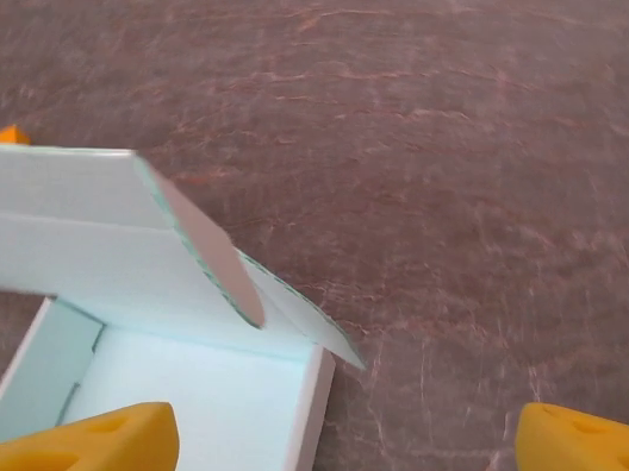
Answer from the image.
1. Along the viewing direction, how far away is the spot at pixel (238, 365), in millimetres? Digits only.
254
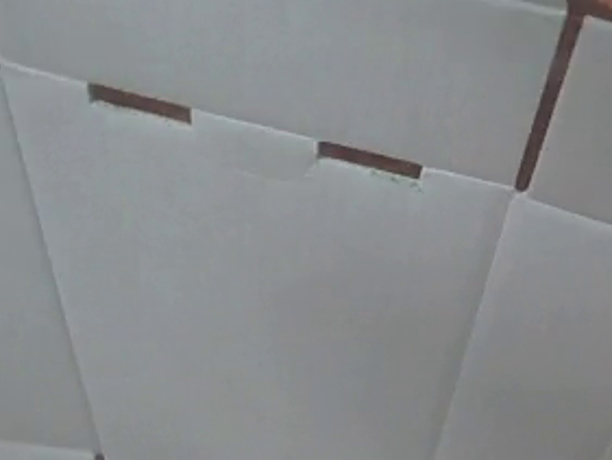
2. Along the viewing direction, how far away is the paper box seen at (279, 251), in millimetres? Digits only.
187
